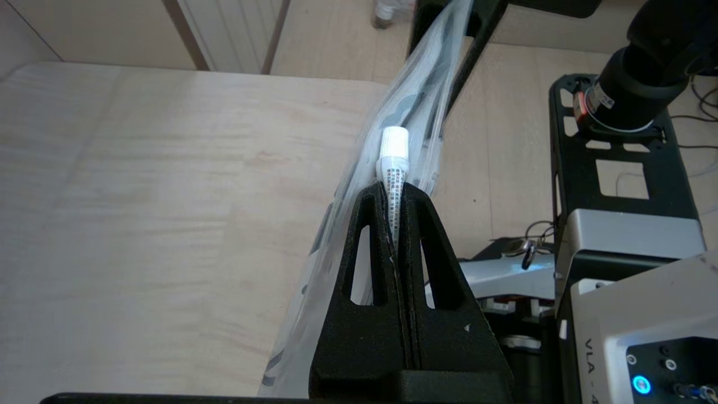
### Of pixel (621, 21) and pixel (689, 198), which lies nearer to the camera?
pixel (689, 198)

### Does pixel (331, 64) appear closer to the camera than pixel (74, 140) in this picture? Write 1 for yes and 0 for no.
0

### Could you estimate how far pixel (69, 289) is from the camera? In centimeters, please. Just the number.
24.0

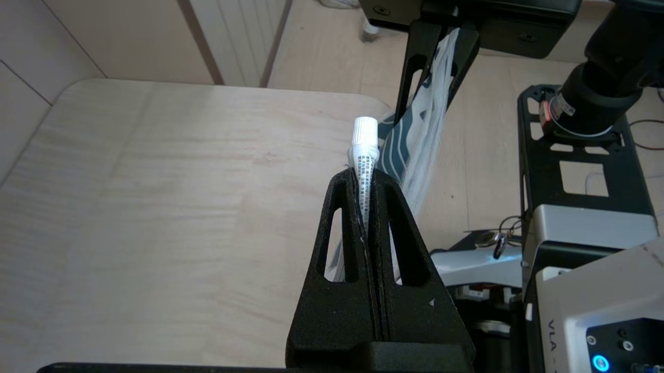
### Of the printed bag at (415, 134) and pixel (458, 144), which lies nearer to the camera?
printed bag at (415, 134)

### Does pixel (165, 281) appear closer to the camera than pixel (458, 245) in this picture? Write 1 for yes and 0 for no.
1

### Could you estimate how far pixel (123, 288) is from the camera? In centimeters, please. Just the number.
26.4

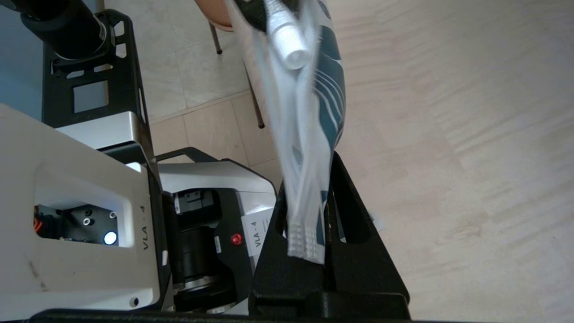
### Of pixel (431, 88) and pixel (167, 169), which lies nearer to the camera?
pixel (431, 88)

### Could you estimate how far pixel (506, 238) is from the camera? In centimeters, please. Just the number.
20.1

